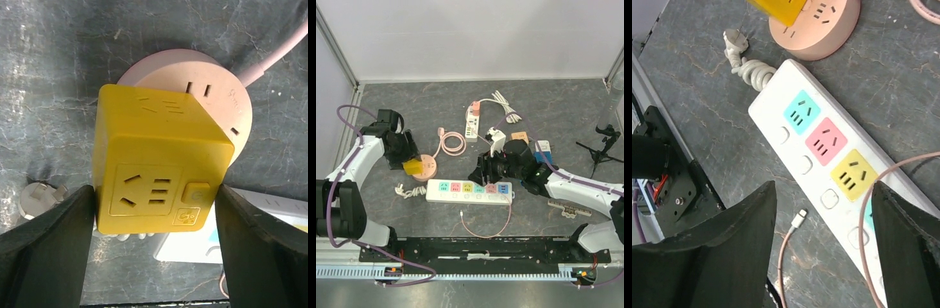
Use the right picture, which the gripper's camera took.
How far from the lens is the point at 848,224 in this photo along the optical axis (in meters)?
0.23

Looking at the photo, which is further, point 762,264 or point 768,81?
point 768,81

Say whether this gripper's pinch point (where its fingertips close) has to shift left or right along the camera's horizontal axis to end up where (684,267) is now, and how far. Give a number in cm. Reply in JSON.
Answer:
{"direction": "left", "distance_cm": 4.0}

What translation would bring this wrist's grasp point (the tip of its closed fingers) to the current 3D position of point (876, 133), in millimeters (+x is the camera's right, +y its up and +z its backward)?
(65, 37, -107)

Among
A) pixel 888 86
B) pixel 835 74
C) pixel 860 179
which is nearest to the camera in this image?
pixel 860 179

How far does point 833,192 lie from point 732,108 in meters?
0.20

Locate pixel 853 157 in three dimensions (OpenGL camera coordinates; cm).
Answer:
(5.9, -0.2, -23.3)

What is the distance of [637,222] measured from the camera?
1.571ft

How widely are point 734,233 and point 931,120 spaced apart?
8.06 inches

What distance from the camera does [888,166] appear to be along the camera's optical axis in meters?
0.22

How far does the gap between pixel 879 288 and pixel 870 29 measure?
0.24 meters

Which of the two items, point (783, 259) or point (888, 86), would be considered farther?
point (783, 259)

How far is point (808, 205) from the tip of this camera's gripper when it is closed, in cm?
14.9

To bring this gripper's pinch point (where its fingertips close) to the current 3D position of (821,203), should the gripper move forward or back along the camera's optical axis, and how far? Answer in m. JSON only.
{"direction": "forward", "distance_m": 0.100}

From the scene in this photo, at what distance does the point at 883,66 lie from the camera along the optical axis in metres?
0.26

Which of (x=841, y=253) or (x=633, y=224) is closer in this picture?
(x=841, y=253)

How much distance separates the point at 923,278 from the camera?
6.4cm

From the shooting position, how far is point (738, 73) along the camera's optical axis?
1.136ft

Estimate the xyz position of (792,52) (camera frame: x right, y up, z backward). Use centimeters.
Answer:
(0.8, 10.9, -29.8)

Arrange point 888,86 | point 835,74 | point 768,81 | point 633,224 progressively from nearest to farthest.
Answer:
point 888,86 < point 835,74 < point 768,81 < point 633,224

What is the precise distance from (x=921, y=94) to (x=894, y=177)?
8.2cm

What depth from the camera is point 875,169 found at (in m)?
0.22

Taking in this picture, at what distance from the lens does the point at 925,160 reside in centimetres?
22.4

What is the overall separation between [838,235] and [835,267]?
0.05m

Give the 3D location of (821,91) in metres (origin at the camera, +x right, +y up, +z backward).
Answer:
(0.034, 0.060, -0.265)

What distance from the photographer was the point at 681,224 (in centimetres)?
41.2

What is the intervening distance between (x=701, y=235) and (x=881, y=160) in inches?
6.79
